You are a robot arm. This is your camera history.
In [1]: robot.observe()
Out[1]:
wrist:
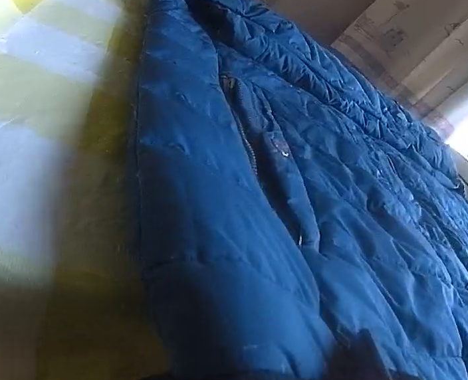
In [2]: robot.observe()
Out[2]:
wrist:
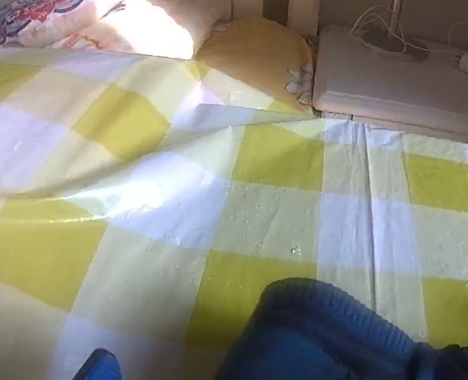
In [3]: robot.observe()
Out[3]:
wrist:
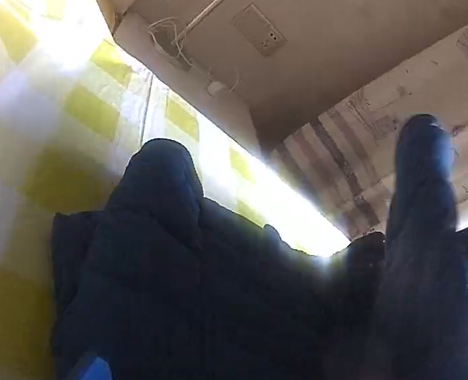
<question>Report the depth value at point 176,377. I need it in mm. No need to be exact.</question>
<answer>about 181 mm</answer>
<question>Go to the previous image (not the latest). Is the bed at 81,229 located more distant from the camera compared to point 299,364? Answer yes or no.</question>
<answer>yes</answer>
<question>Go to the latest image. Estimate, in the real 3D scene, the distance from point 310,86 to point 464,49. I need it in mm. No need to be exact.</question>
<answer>about 522 mm</answer>
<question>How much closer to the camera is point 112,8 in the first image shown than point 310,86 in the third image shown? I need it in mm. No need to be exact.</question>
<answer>1034 mm</answer>
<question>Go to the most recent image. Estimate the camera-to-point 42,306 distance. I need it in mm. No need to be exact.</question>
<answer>about 205 mm</answer>
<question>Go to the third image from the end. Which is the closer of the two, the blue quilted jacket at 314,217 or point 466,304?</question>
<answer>the blue quilted jacket at 314,217</answer>
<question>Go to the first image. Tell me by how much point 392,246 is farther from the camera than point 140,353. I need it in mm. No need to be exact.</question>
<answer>about 89 mm</answer>
